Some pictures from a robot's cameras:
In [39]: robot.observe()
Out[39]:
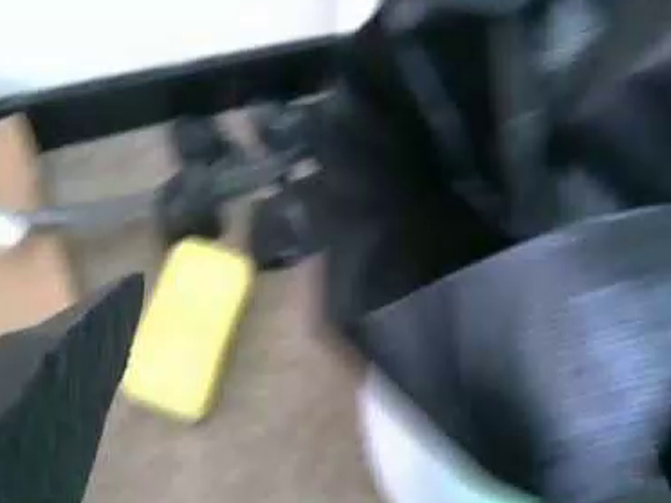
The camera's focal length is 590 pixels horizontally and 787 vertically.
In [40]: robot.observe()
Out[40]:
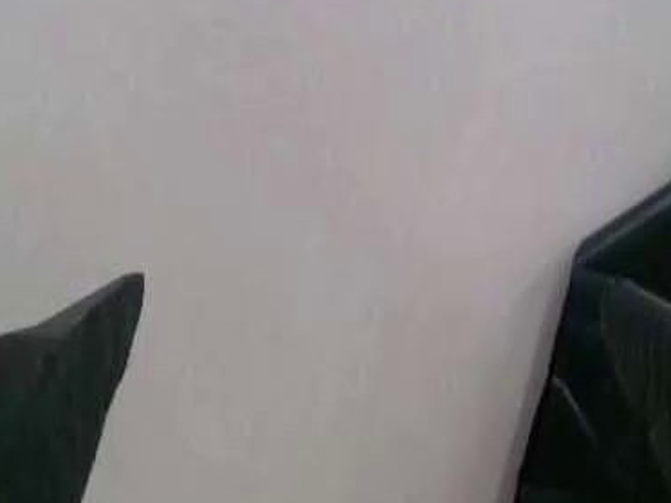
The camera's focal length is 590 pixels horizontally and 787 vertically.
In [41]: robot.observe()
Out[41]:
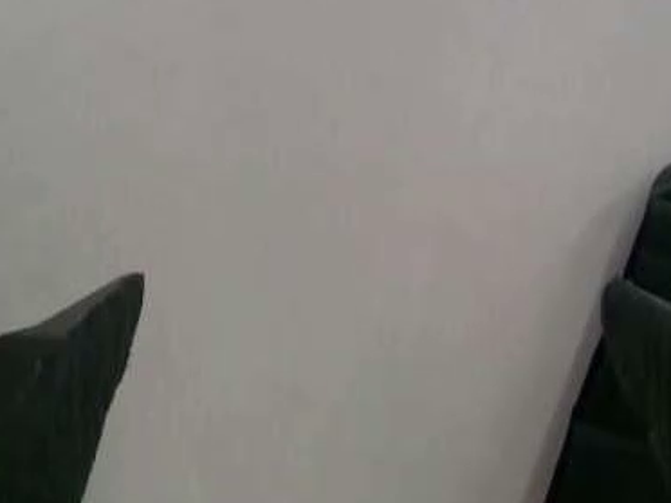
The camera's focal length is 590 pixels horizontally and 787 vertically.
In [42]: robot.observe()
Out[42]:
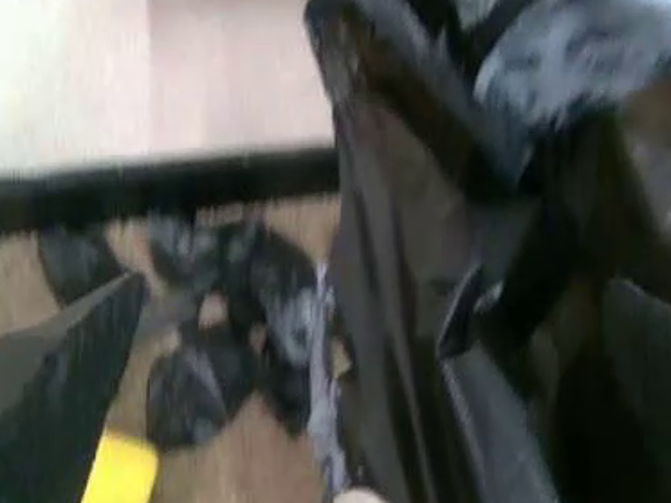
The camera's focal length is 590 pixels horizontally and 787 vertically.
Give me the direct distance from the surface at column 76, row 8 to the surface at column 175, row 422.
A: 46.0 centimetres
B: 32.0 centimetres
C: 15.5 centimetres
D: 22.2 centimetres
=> D: 22.2 centimetres
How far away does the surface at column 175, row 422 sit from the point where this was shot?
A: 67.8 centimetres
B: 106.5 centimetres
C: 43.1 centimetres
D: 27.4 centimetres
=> C: 43.1 centimetres
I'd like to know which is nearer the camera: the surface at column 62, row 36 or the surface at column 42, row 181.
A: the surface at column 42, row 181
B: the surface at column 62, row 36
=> B: the surface at column 62, row 36
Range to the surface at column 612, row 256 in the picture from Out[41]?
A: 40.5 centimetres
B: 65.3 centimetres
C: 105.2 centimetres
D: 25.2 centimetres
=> A: 40.5 centimetres
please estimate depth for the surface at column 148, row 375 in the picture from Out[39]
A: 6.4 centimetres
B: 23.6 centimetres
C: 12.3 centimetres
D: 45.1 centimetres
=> D: 45.1 centimetres
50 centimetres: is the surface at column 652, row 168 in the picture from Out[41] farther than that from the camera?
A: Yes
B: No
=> B: No
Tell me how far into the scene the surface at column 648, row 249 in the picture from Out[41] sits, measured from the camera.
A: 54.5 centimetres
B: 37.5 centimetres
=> B: 37.5 centimetres
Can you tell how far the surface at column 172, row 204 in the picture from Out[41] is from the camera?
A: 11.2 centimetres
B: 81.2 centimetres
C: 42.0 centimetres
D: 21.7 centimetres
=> C: 42.0 centimetres
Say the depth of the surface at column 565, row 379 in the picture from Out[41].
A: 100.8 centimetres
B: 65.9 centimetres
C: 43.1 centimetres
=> C: 43.1 centimetres
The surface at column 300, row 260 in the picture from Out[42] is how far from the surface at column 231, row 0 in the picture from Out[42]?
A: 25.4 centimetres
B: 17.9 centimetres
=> B: 17.9 centimetres
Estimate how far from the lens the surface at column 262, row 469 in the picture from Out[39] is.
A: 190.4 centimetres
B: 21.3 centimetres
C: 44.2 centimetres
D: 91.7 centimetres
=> C: 44.2 centimetres
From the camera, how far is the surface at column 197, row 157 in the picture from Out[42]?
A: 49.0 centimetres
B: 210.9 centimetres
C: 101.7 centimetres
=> A: 49.0 centimetres
